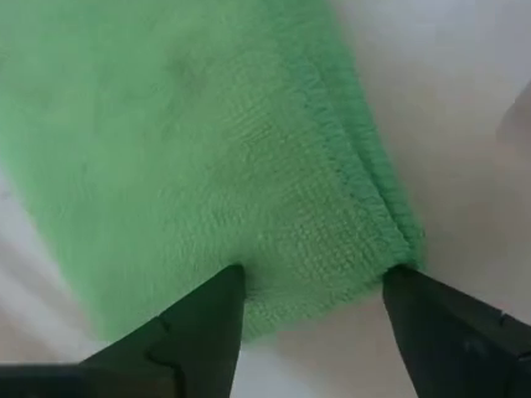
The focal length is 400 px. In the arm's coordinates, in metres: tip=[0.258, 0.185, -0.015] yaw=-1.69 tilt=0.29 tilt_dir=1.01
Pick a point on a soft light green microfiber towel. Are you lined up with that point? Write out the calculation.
Soft light green microfiber towel: at (161, 96)
Where the gripper would land: (318, 277)
Offset right in the picture ~ -0.044 m
Offset up in the picture ~ 0.048 m
Picture right, in the arm's axes = (cos(yaw), sin(yaw)) = (cos(-1.69), sin(-1.69)) = (-0.119, -0.993)
Picture up, in the arm's axes = (-sin(yaw), cos(yaw)) = (0.993, -0.119)
Move = offset right * picture right + offset up * picture up = -0.044 * (-0.119, -0.993) + 0.048 * (0.993, -0.119) = (0.053, 0.038) m
Goal = tip + move = (0.258, 0.185) + (0.053, 0.038) = (0.311, 0.223) m
Distance to move = sqrt(0.053**2 + 0.038**2) = 0.065 m
Lined up (within 0.02 m)? 0.065 >= 0.02, so no
